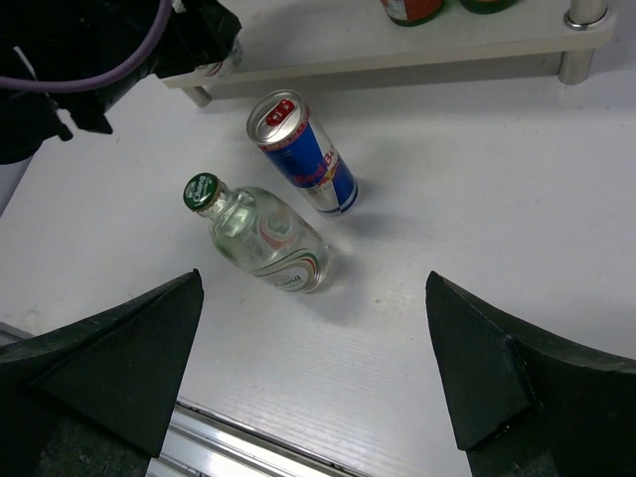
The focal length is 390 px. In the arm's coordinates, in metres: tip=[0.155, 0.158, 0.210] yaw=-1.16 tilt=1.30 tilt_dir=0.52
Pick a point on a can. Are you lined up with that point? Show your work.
Can: at (283, 128)
Where the gripper would land, going straight down: (420, 349)
Offset right in the image ≈ -0.064 m
Offset up in the image ≈ 0.151 m
Image right, in the arm's axes = (cos(yaw), sin(yaw)) = (cos(-1.16), sin(-1.16)) = (0.399, -0.917)
Image up, in the arm's axes = (-sin(yaw), cos(yaw)) = (0.917, 0.399)
Move = offset right × image right + offset up × image up = -0.064 × (0.399, -0.917) + 0.151 × (0.917, 0.399) = (0.113, 0.119) m
New position = tip + move = (0.155, 0.158) + (0.113, 0.119) = (0.268, 0.277) m
Distance to move = √(0.113² + 0.119²) = 0.164 m
Lined up (within 0.02 m)? 0.164 ≥ 0.02, so no
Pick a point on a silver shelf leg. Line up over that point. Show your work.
Silver shelf leg: at (586, 14)
Where the gripper would land, going straight down: (420, 349)
Offset right in the image ≈ 0.163 m
Offset up in the image ≈ 0.233 m
Image right, in the arm's axes = (cos(yaw), sin(yaw)) = (cos(-1.16), sin(-1.16)) = (0.399, -0.917)
Image up, in the arm's axes = (-sin(yaw), cos(yaw)) = (0.917, 0.399)
Move = offset right × image right + offset up × image up = 0.163 × (0.399, -0.917) + 0.233 × (0.917, 0.399) = (0.279, -0.057) m
New position = tip + move = (0.155, 0.158) + (0.279, -0.057) = (0.434, 0.101) m
Distance to move = √(0.279² + (-0.057)²) = 0.285 m
Already lined up (within 0.02 m)? 0.285 ≥ 0.02, so no
